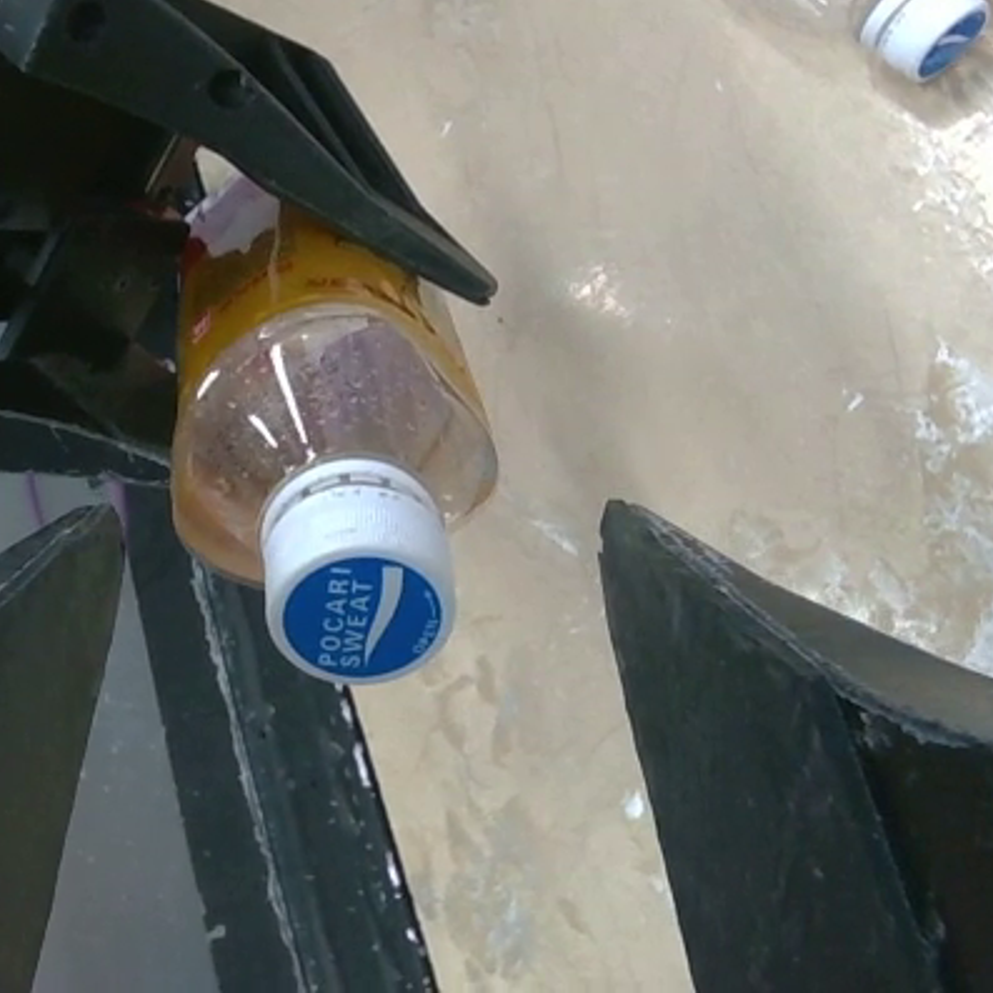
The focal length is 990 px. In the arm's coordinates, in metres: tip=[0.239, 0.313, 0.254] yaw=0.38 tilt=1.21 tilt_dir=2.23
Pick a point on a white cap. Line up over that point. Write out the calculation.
White cap: pixel (353, 529)
Spot straight below the gripper: (377, 530)
Gap right in the picture: about 0.001 m
Gap up in the picture: about 0.000 m
Picture right, in the arm's axes = (cos(yaw), sin(yaw)) = (cos(0.38), sin(0.38)) = (0.929, 0.371)
Picture up, in the arm's axes = (-sin(yaw), cos(yaw)) = (-0.371, 0.929)
Move = gap right * picture right + gap up * picture up = 0.001 * (0.929, 0.371) + 0.000 * (-0.371, 0.929) = (0.001, 0.000) m
Goal = tip + move = (0.239, 0.313) + (0.001, 0.000) = (0.240, 0.313) m
Length of the move = sqrt(0.001^2 + 0.000^2) = 0.001 m
Lined up before moving (within 0.02 m)? 0.001 < 0.02, so yes
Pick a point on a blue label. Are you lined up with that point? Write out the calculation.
Blue label: pixel (363, 616)
Spot straight below the gripper: (377, 530)
Gap right in the picture: about -0.001 m
Gap up in the picture: about -0.013 m
Picture right, in the arm's axes = (cos(yaw), sin(yaw)) = (cos(0.38), sin(0.38)) = (0.929, 0.371)
Picture up, in the arm's axes = (-sin(yaw), cos(yaw)) = (-0.371, 0.929)
Move = gap right * picture right + gap up * picture up = -0.001 * (0.929, 0.371) + (-0.013) * (-0.371, 0.929) = (0.004, -0.012) m
Goal = tip + move = (0.239, 0.313) + (0.004, -0.012) = (0.243, 0.301) m
Length of the move = sqrt(0.004^2 + (-0.012)^2) = 0.013 m
Lined up (within 0.02 m)? 0.013 < 0.02, so yes
